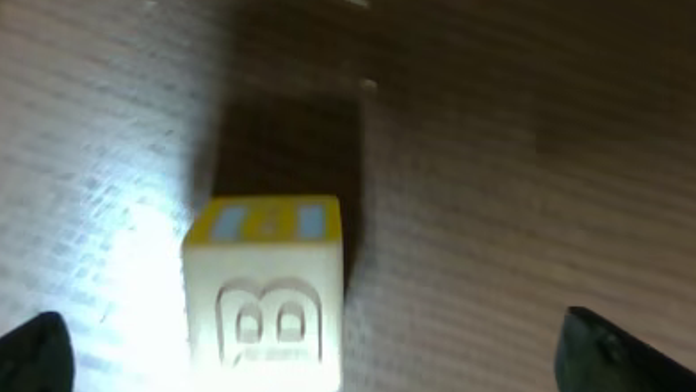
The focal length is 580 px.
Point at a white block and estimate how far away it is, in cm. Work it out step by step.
Location: (262, 252)
Edge pixels: (187, 297), (342, 297)
Size in pixels = 342 − 187 = 155 px
Physical size ≈ 2.8 cm
Distance from the camera = focal length × physical size ÷ size in pixels = 580 × 2.8 ÷ 155 = 10.5 cm
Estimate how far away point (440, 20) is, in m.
0.123
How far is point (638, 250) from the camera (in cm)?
13.2
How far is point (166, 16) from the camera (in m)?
0.125
